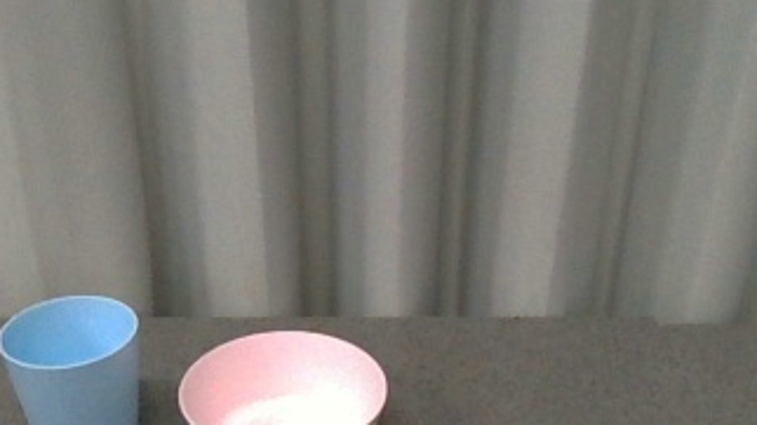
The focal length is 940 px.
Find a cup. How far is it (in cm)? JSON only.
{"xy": [64, 332], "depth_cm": 56.2}
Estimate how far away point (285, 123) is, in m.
0.658
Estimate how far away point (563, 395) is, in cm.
61.6
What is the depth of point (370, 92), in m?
0.637
